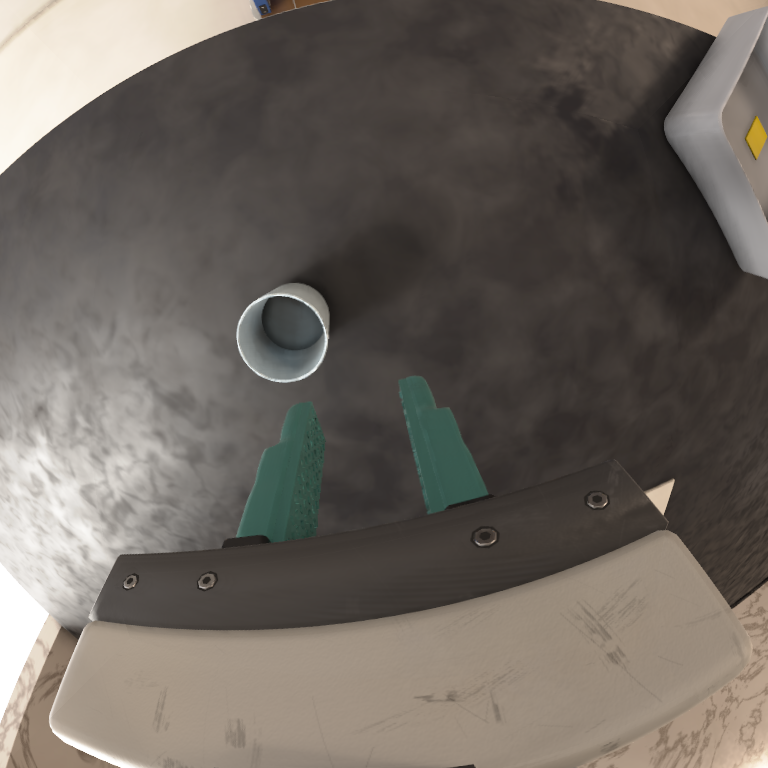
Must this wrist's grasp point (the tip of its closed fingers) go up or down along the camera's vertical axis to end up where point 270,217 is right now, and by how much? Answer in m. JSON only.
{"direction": "up", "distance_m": 0.126}

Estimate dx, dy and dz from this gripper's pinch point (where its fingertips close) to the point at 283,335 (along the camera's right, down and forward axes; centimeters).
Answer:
(-6.3, -4.6, 11.1)

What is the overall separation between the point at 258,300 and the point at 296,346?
2.59 inches

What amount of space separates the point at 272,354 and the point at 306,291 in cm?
5.1

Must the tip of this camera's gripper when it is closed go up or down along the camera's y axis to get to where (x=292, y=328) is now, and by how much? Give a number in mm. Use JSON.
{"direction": "up", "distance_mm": 51}

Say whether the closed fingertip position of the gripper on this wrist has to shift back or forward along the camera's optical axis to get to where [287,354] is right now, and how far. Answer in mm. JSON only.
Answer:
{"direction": "forward", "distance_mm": 109}

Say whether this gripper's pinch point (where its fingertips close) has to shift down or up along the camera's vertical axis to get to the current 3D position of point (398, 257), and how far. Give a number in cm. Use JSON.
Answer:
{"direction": "up", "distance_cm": 10.0}

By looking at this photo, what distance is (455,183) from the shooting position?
0.233 metres

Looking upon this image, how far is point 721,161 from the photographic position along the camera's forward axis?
0.174m

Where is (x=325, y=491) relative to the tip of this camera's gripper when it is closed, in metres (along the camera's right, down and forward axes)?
(-0.045, 0.089, 0.184)

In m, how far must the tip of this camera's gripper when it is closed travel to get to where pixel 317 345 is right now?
0.118

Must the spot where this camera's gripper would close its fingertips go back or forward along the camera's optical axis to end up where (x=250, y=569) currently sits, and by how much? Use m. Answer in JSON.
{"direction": "back", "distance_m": 0.093}

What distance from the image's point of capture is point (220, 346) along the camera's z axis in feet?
0.890

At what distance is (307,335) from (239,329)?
0.061 metres

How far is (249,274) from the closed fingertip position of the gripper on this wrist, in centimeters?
15.9

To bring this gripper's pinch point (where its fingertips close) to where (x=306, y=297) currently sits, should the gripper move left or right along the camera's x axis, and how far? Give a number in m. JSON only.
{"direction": "left", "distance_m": 0.037}

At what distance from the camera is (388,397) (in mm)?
299

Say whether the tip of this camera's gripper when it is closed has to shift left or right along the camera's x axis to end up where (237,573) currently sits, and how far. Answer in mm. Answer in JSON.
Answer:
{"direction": "left", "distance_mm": 17}

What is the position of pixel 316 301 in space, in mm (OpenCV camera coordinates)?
(-42, -52, 228)

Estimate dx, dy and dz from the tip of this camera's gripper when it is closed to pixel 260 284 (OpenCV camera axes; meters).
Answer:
(-0.079, -0.083, 0.102)
